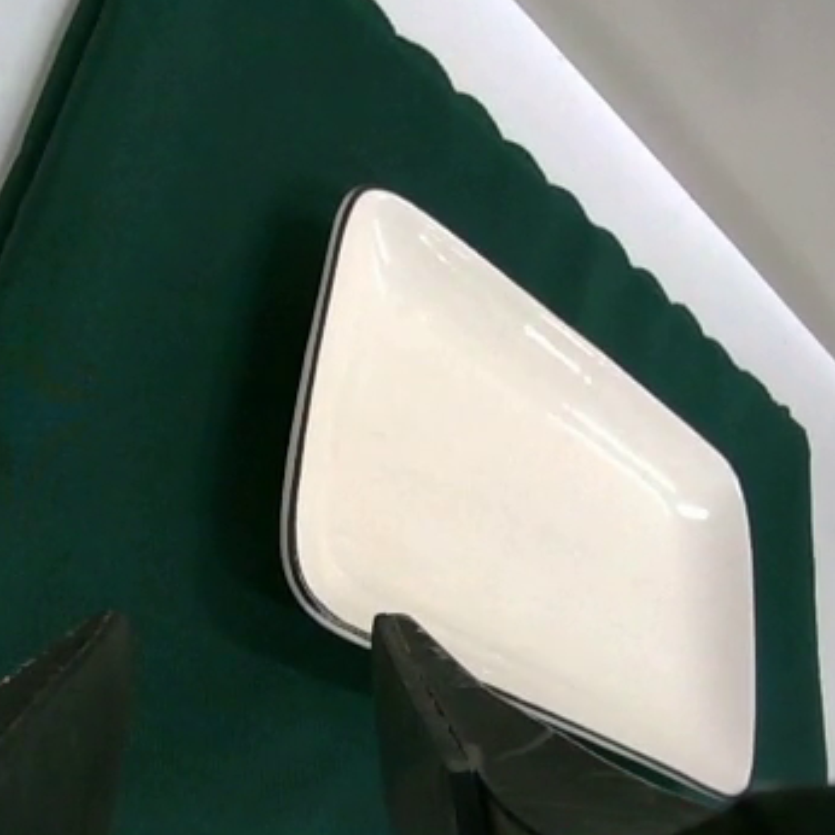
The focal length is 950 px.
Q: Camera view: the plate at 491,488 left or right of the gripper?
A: right
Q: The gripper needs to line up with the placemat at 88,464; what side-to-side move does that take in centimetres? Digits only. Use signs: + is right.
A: -4.8
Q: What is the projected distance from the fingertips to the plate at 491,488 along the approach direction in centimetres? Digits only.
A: 14.4
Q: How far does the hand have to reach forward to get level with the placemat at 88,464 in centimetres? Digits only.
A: 8.5
